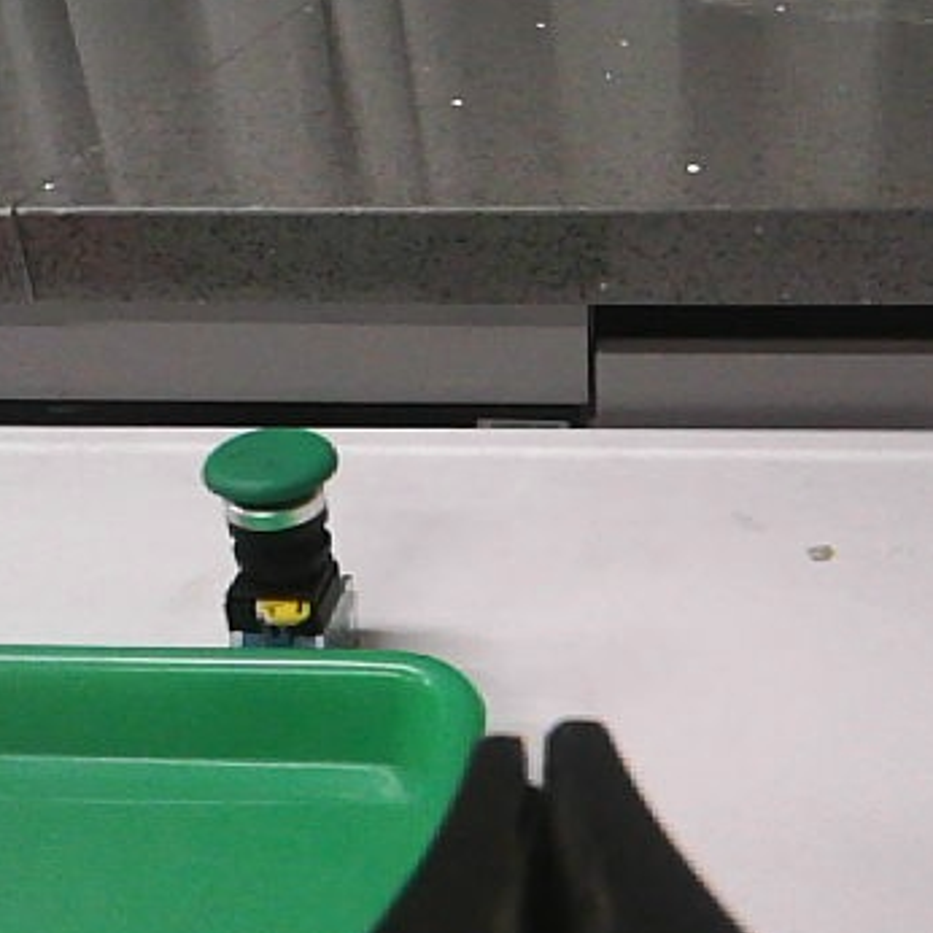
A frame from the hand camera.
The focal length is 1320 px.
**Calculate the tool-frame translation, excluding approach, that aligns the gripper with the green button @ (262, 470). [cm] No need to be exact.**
It's 8 cm left and 6 cm down.

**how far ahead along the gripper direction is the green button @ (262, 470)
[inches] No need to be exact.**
I'd say 10 in.

